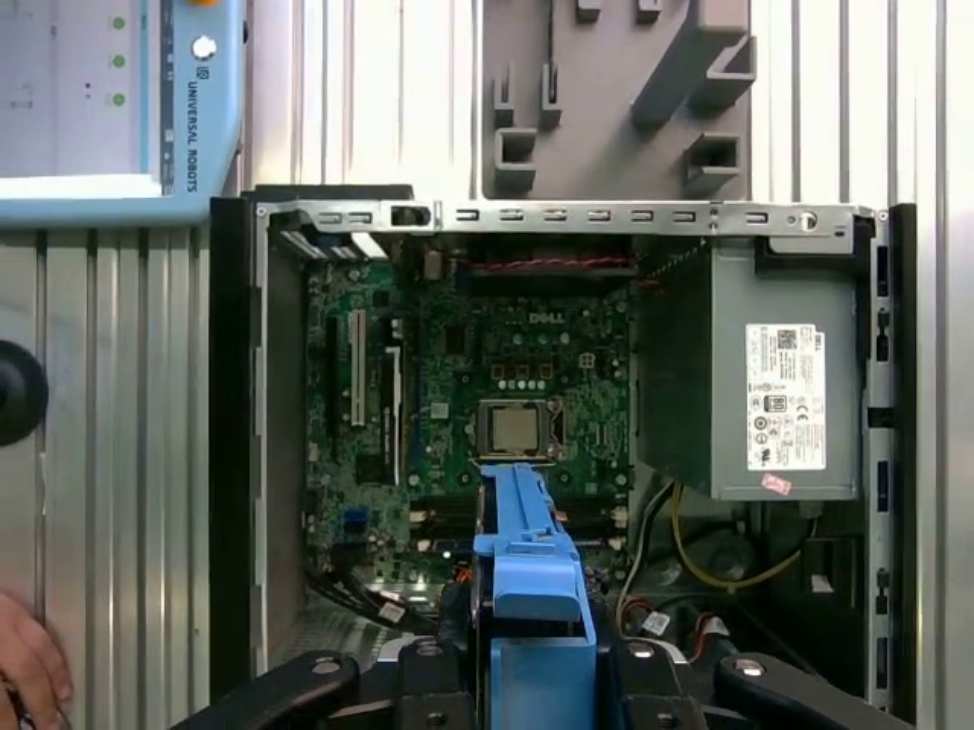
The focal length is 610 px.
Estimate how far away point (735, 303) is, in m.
0.319
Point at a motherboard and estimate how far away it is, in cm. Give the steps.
Location: (442, 379)
Opposite edges: (309, 416), (629, 416)
Size in pixels = 629 − 309 = 320 px
Physical size ≈ 24.2 cm
Depth = focal length × physical size ÷ size in pixels = 610 × 24.2 ÷ 320 = 46.1 cm
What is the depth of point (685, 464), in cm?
36.0
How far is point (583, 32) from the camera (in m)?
0.463
